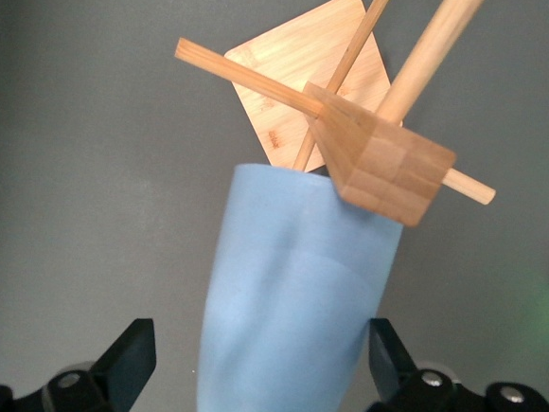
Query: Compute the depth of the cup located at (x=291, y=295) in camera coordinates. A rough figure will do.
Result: 13 centimeters.
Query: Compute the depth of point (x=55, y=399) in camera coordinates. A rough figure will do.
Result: 10 centimeters.
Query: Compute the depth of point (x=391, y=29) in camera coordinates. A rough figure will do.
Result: 39 centimeters.
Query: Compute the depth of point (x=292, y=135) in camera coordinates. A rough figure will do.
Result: 43 centimeters.
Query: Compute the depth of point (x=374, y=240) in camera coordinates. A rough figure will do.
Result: 13 centimeters.
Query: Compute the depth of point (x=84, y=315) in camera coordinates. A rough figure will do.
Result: 54 centimeters.
